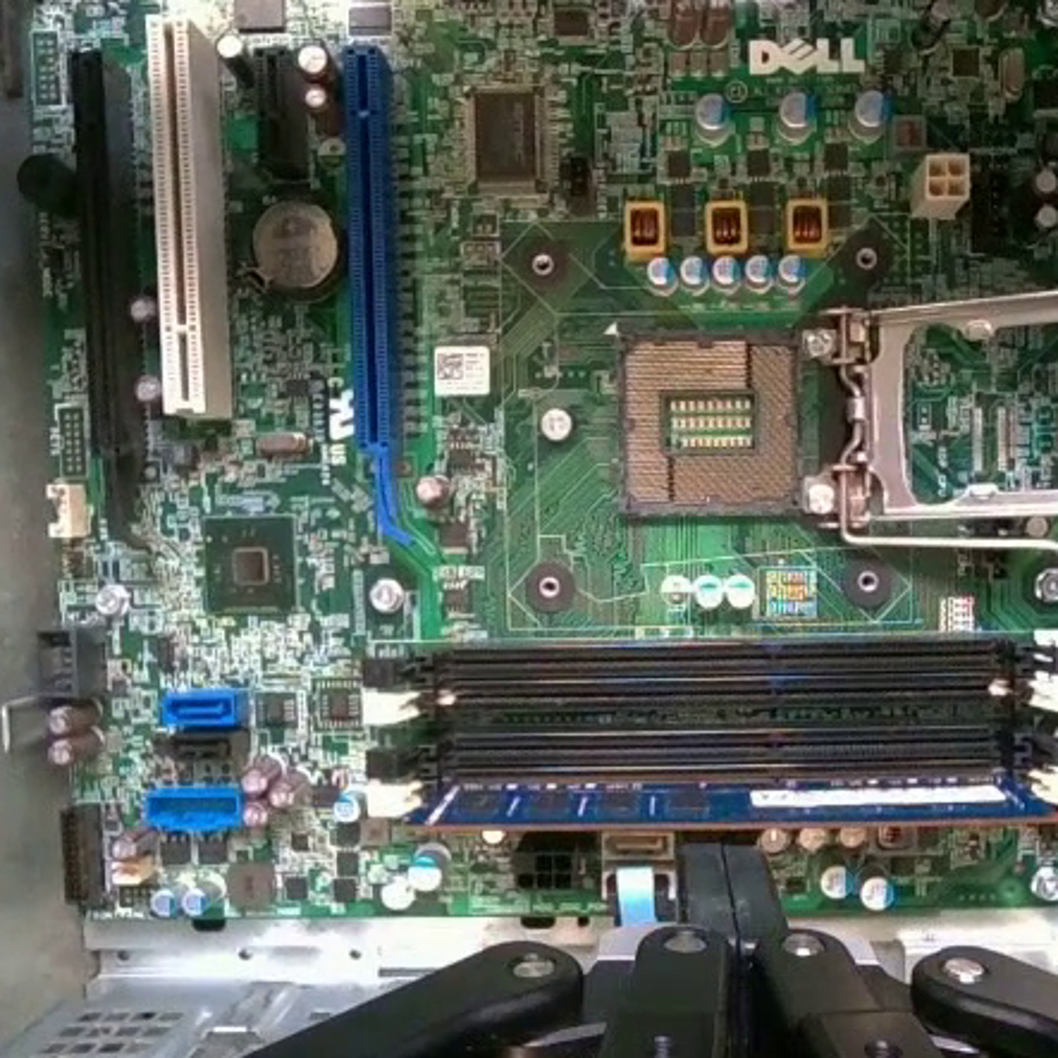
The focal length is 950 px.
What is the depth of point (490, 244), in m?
0.218
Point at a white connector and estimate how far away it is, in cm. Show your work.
Pixel: (185, 60)
Opposite edges: (157, 219), (224, 217)
Apparent span = √((224 − 157)² + (219 − 217)²) = 67 px
True span ≈ 1.4 cm
Distance = focal length × true span ÷ apparent span = 950 × 1.4 ÷ 67 = 19.9 cm
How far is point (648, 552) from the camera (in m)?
0.223
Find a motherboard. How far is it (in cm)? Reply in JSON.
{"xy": [466, 603], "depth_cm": 22.4}
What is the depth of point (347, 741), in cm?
22.7
